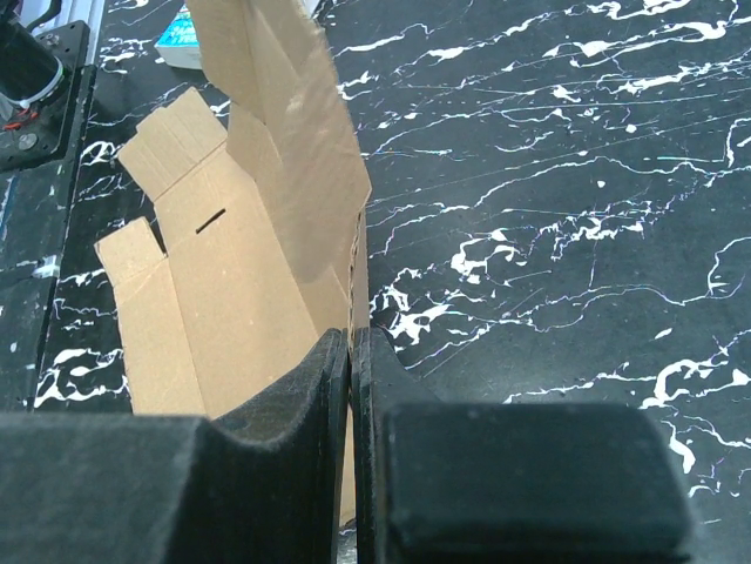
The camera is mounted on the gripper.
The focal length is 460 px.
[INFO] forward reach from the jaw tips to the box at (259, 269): 131 millimeters
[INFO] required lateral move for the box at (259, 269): left
